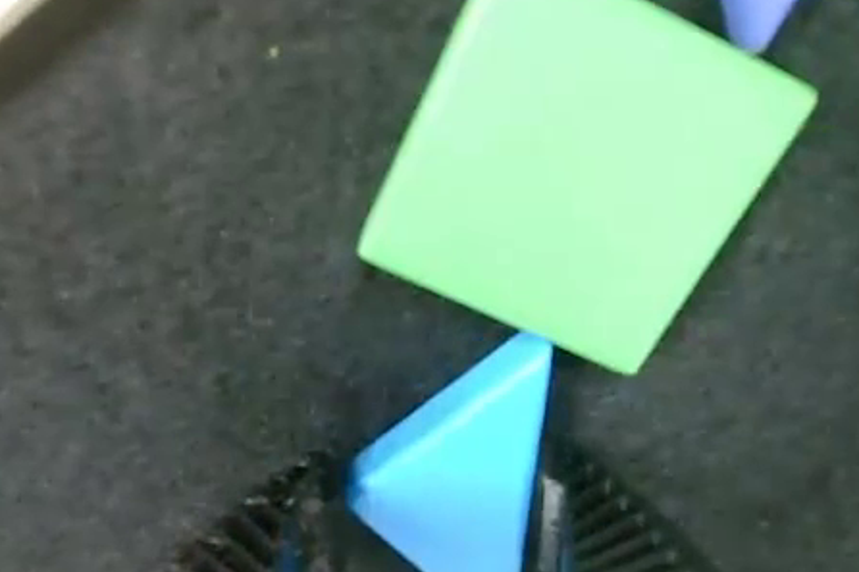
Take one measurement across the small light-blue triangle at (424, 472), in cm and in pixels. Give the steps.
Real size ≈ 2.5 cm
Edges: (356, 462), (533, 488)
Apparent size = √((533 − 356)² + (488 − 462)²) = 179 px
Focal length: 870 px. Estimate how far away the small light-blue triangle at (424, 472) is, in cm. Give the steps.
Depth = focal length × real size / apparent size = 870 × 2.5 / 179 = 12.2 cm
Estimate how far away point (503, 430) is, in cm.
11.2
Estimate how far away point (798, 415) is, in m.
0.117
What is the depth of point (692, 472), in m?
0.122
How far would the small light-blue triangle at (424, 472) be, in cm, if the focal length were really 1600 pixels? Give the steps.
Depth = focal length × real size / apparent size = 1600 × 2.5 / 179 = 22.3 cm
